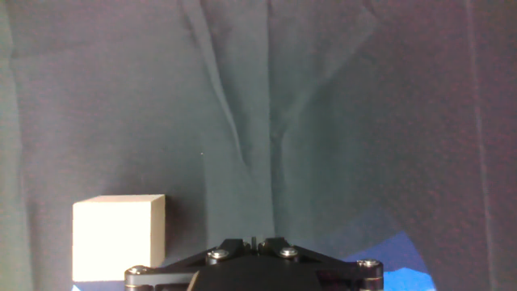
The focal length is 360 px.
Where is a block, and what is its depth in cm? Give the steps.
Location: (118, 237)
Edge pixels: (72, 238), (165, 238)
Size in the image = 165 - 72 = 93 px
Real size ≈ 7.7 cm
Depth = focal length · real size / size in the image = 360 · 7.7 / 93 = 29.8 cm
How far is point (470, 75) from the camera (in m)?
0.374
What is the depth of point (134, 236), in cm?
29.1
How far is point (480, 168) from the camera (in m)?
0.369
